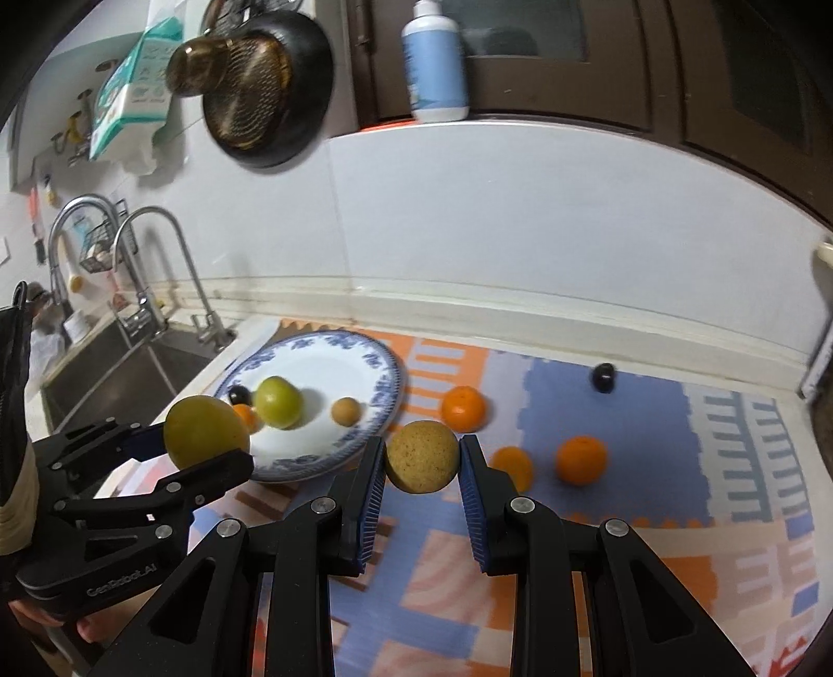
Comparing the real sizes of the small speckled yellow fruit near (423, 454) and the large yellow-green fruit near (279, 403), the larger is the large yellow-green fruit.
Since the large yellow-green fruit near (279, 403) won't move, the small speckled yellow fruit near (423, 454) must go to the left in the image to meet it.
Measured along the camera's axes, the move that sends the blue-and-white plate near (328, 365) to where the small speckled yellow fruit near (423, 454) is comes to 107 millimeters to the right, 24 millimeters down and 250 millimeters back.
In distance from the camera, the small speckled yellow fruit near (423, 454) compared with the large yellow-green fruit near (279, 403) is closer.
